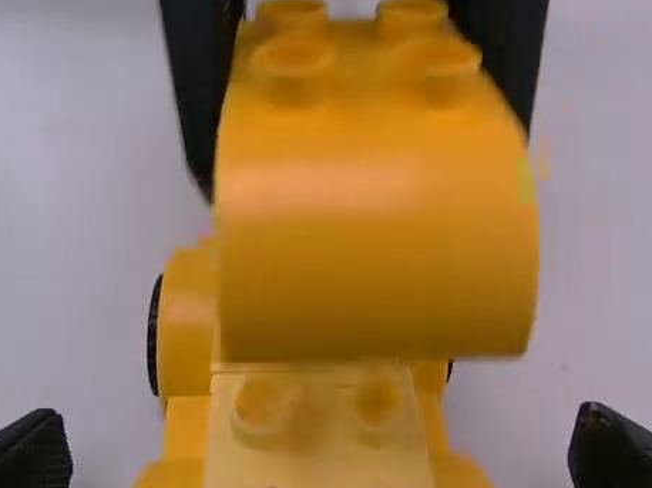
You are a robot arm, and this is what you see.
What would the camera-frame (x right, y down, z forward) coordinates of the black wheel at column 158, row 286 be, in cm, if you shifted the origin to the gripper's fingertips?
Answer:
(-3.2, -2.4, 1.7)
